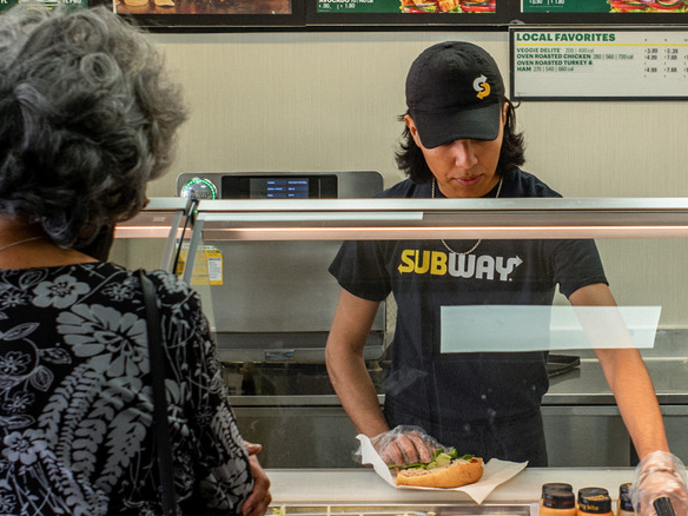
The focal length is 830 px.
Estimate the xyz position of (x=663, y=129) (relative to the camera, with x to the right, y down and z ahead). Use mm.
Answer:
(1263, -510, 3265)

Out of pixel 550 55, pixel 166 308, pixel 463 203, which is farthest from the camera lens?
pixel 550 55

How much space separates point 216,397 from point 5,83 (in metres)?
0.38

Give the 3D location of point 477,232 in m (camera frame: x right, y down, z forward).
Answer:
(0.25, -0.05, 1.55)

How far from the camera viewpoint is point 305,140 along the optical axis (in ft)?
10.9

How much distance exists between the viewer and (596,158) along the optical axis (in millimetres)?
3291

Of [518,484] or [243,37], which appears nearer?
[518,484]

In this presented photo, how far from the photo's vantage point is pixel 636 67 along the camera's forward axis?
3223mm

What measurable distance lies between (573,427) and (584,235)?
1.33 feet

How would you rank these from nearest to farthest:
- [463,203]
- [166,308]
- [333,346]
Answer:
[166,308] < [463,203] < [333,346]

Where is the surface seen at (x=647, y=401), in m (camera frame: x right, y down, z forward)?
(0.59, 0.28, 1.60)

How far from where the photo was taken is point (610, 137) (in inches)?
129

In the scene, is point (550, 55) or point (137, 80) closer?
point (137, 80)

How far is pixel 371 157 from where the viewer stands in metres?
3.32

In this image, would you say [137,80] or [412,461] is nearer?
[137,80]

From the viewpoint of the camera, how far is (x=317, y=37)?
329cm

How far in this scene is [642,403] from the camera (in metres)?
1.59

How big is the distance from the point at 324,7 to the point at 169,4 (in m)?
0.61

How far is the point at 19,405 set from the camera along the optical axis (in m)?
0.80

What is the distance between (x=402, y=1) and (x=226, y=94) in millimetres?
782

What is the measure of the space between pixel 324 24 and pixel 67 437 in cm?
268

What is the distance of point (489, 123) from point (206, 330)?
1.03m

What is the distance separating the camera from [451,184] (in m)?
1.86
